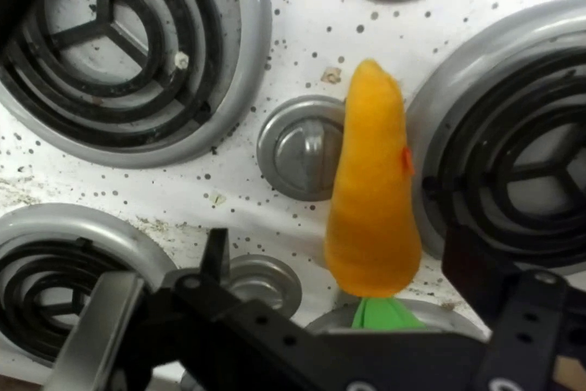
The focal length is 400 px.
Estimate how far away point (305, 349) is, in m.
0.085
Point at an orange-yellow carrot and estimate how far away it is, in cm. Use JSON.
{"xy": [373, 190], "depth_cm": 15.9}
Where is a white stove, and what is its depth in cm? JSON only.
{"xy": [183, 190], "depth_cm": 21.1}
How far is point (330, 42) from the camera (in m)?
0.170
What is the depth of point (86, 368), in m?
0.082
